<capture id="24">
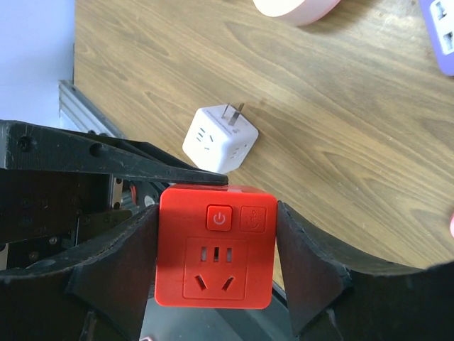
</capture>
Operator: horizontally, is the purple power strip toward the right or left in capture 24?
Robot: right
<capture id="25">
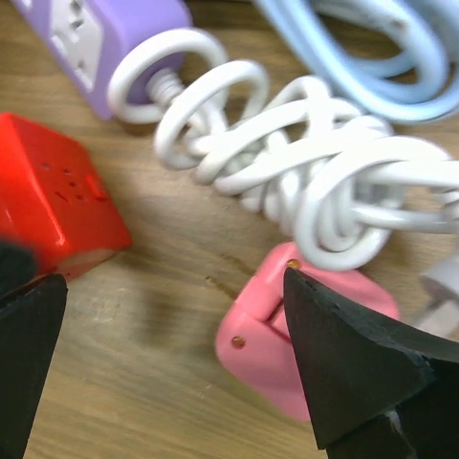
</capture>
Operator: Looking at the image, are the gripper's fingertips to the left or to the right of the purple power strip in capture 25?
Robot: right
